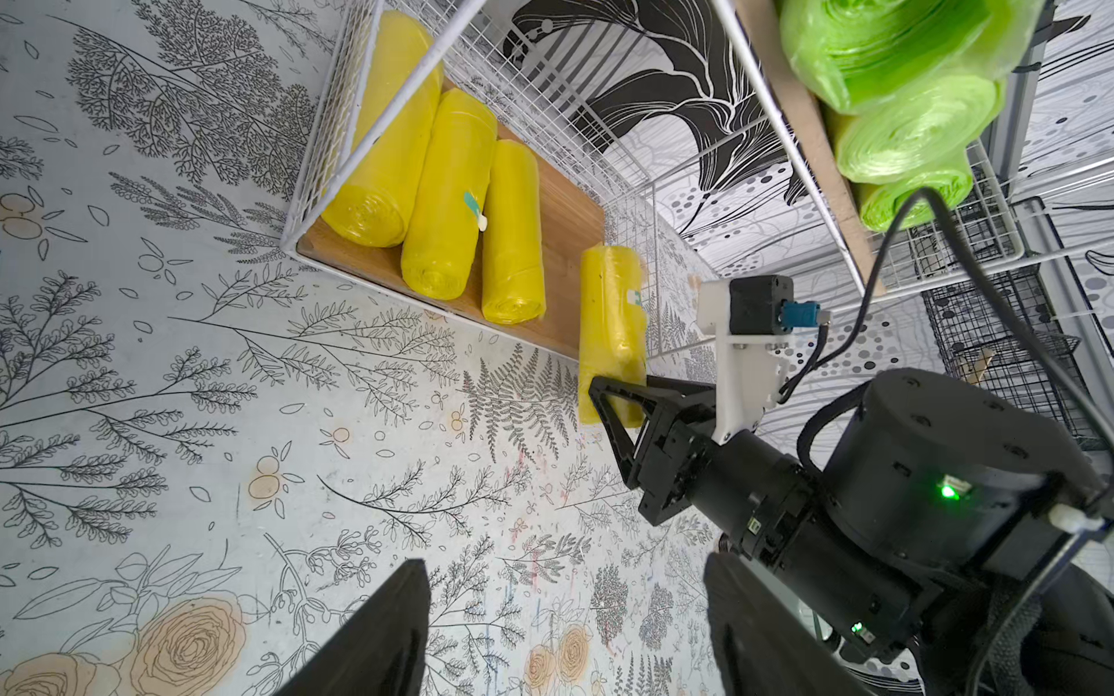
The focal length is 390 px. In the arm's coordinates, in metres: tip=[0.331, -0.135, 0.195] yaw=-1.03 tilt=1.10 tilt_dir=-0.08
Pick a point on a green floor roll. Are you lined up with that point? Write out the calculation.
Green floor roll: at (946, 175)
Spot straight below the gripper: (306, 532)
Gap right in the image ~ 0.144 m
Gap up in the image ~ 0.146 m
Image right, in the arm's axes = (cos(yaw), sin(yaw)) = (cos(-1.03), sin(-1.03)) = (0.515, -0.857)
Image up, in the arm's axes = (-sin(yaw), cos(yaw)) = (0.857, 0.515)
Move = gap right * image right + gap up * image up = 0.144 * (0.515, -0.857) + 0.146 * (0.857, 0.515) = (0.199, -0.048) m
Target = tip + move = (0.331, -0.135) + (0.199, -0.048) = (0.530, -0.183) m
Distance to move = sqrt(0.199**2 + (-0.048)**2) = 0.205 m
Lined up (within 0.02 m)? 0.205 >= 0.02, so no
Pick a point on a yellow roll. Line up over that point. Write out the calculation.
Yellow roll: at (438, 250)
Spot straight below the gripper: (306, 532)
Gap right in the image ~ 0.026 m
Gap up in the image ~ 0.151 m
Image right, in the arm's axes = (cos(yaw), sin(yaw)) = (cos(-1.03), sin(-1.03)) = (0.515, -0.857)
Image up, in the arm's axes = (-sin(yaw), cos(yaw)) = (0.857, 0.515)
Move = gap right * image right + gap up * image up = 0.026 * (0.515, -0.857) + 0.151 * (0.857, 0.515) = (0.143, 0.055) m
Target = tip + move = (0.331, -0.135) + (0.143, 0.055) = (0.474, -0.080) m
Distance to move = sqrt(0.143**2 + 0.055**2) = 0.153 m
Lined up to begin with (within 0.02 m)? 0.153 >= 0.02, so no
